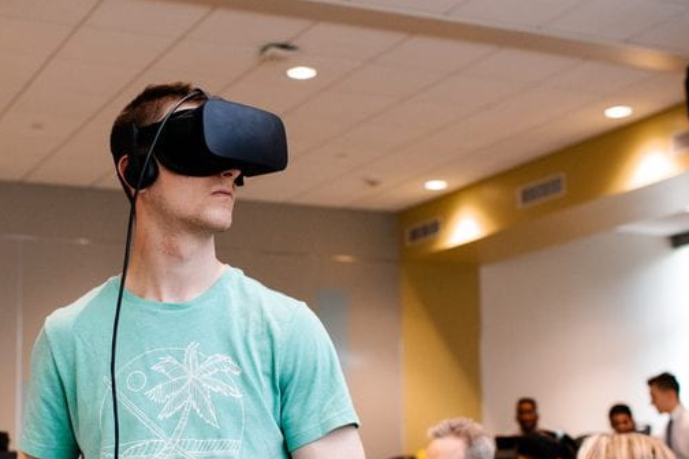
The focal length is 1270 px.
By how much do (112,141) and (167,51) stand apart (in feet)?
19.3

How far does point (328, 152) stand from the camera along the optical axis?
968 cm

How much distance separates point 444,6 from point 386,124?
87.3 inches

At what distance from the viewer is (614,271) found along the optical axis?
1319cm

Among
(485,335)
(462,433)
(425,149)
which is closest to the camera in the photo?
(462,433)

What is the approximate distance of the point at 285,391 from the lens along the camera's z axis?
1.50 meters

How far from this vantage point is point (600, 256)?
13109mm

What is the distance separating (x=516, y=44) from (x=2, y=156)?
13.7 feet

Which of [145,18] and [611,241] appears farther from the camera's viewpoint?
[611,241]

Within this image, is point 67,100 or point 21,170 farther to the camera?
point 21,170

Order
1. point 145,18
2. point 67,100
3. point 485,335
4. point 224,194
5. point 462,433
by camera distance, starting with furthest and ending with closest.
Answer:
point 485,335 > point 67,100 > point 145,18 > point 462,433 > point 224,194

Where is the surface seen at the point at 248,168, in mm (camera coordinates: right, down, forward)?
(-113, -71, 1496)

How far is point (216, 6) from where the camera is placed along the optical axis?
6.68m

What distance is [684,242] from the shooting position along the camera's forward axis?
44.5 feet

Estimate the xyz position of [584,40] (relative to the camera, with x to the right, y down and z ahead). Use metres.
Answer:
(1.35, -1.07, 7.46)

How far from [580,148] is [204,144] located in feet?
27.9

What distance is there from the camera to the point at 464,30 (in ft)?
23.6

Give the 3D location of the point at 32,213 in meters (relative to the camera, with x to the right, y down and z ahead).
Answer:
(-2.57, -0.14, 10.33)

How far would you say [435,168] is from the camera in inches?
407

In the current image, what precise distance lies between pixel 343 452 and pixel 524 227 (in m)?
9.03

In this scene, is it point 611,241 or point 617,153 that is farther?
point 611,241

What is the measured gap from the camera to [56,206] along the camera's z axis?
1046cm

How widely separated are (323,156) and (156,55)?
2.61 m
